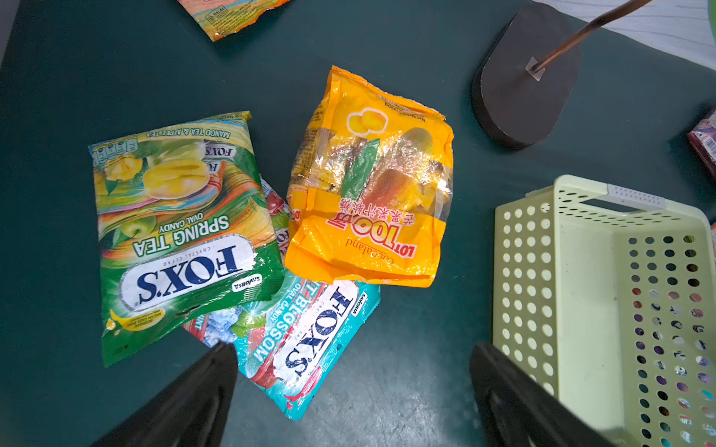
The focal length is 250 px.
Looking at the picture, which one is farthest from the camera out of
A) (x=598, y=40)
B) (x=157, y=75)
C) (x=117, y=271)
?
(x=598, y=40)

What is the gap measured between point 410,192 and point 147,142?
8.88 inches

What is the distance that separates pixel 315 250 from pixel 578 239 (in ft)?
1.103

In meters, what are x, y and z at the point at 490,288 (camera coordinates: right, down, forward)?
(0.157, 0.077, 0.287)

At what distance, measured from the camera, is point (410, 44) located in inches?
12.11

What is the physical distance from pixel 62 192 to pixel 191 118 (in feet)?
0.381

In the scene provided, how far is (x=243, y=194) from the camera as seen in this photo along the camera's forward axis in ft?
0.671

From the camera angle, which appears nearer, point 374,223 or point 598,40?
point 374,223

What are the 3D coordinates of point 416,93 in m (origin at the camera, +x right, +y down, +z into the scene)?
(0.075, -0.138, 0.299)

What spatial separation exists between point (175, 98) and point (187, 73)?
0.087 feet

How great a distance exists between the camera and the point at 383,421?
0.787 ft

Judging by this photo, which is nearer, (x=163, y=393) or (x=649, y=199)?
(x=163, y=393)

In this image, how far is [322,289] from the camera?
0.221 m

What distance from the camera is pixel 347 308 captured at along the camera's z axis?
22.9cm

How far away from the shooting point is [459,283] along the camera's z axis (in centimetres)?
27.9

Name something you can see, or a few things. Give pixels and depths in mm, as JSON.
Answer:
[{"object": "yellow bag", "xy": [372, 181], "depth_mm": 221}]

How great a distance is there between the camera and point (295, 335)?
0.704 feet

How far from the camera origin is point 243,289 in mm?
198
